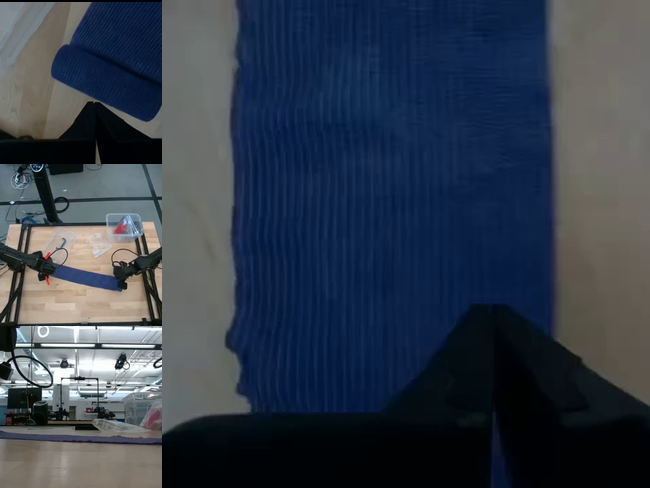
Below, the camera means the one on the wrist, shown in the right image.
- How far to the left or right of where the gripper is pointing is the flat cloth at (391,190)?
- 2.9 cm to the left, roughly.
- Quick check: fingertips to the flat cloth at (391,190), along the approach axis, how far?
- Roughly 3.9 cm.
